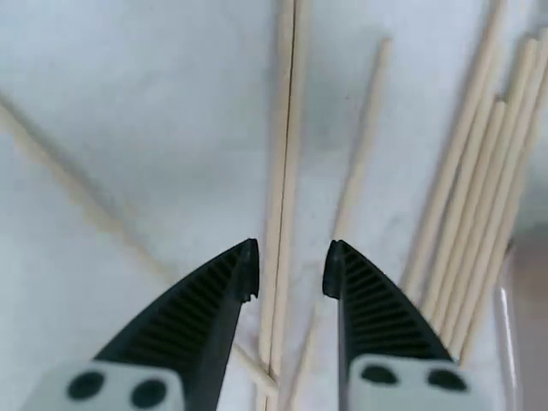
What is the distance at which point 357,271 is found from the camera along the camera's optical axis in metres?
0.114

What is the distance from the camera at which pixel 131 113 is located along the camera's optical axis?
0.153 metres

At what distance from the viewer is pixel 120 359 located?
0.083m

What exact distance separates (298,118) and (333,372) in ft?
0.384

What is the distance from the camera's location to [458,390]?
0.243 feet

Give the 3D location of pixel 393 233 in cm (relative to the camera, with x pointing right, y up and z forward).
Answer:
(5.0, -1.2, 17.5)

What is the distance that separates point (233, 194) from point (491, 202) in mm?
117

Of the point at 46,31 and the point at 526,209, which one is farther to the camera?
the point at 526,209

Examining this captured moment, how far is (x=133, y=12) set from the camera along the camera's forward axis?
0.481 feet

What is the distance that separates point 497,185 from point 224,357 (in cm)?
14.1

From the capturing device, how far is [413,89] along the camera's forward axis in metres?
0.165

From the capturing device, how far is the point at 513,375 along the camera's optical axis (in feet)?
0.627

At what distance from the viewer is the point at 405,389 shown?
74mm

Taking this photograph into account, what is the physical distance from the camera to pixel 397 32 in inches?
6.34

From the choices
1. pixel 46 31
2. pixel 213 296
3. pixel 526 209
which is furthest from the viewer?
pixel 526 209

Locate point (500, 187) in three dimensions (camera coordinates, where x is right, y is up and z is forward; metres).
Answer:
(0.098, 0.008, 0.174)

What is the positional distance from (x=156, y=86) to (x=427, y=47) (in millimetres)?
113

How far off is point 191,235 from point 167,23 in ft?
0.276

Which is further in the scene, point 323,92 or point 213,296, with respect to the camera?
point 323,92

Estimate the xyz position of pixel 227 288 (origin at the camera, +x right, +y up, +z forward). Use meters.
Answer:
(-0.015, -0.023, 0.109)

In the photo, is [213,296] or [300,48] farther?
[300,48]

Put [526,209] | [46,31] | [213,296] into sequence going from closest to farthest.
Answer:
[213,296] < [46,31] < [526,209]
